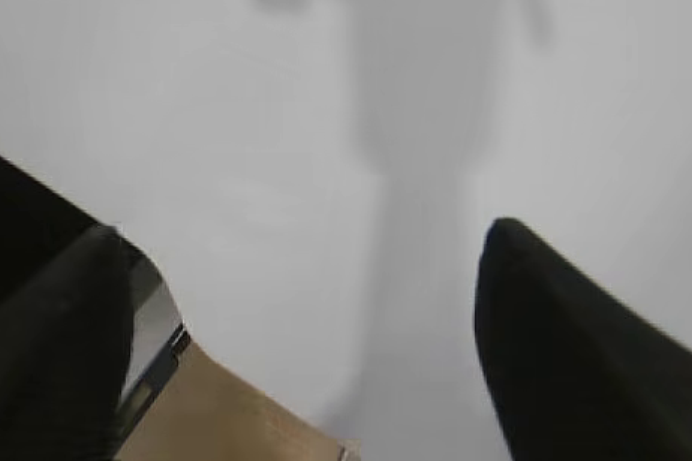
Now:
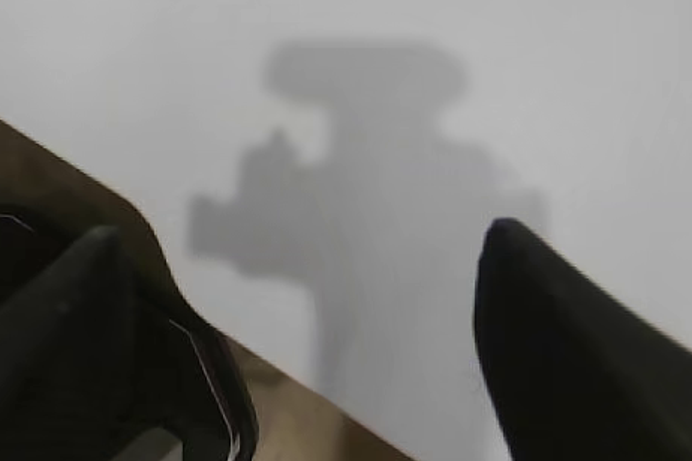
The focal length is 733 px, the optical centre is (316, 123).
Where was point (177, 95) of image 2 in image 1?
[187, 149]
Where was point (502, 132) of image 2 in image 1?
[508, 208]
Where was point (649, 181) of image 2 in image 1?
[640, 265]
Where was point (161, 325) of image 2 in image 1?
hidden
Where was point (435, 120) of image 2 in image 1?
[443, 192]
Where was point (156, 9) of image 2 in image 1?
[164, 53]
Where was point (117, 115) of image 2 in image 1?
[127, 167]
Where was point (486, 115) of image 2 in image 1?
[494, 191]
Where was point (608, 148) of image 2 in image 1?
[609, 231]
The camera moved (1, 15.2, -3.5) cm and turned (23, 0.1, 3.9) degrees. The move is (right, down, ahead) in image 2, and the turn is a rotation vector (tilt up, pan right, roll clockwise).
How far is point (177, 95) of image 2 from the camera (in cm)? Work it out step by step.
In image 1: (187, 149)
Lens distortion: small
Without the rotation = (187, 149) rotated by (-23, -0.1, -3.9) degrees = (185, 475)
Disparity in y = 475 - 95 = 380 px
Pixels from centre = 475 - 123 = 352 px
Depth = (focal length · move down - pixels from centre · move ahead) / disparity = (733 · 15.2 - 352 · (-3.5)) / 380 = (11141.6 - (-1232)) / 380 = 12373.6 / 380 = 32.6 cm
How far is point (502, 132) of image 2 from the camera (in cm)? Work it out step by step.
In image 1: (508, 208)
Lens distortion: small
Without the rotation = (508, 208) rotated by (-23, -0.1, -3.9) degrees = (550, 523)
Disparity in y = 523 - 132 = 391 px
Pixels from centre = 523 - 123 = 400 px
Depth = (focal length · move down - pixels from centre · move ahead) / disparity = (733 · 15.2 - 400 · (-3.5)) / 391 = (11141.6 - (-1400)) / 391 = 12541.6 / 391 = 32.1 cm
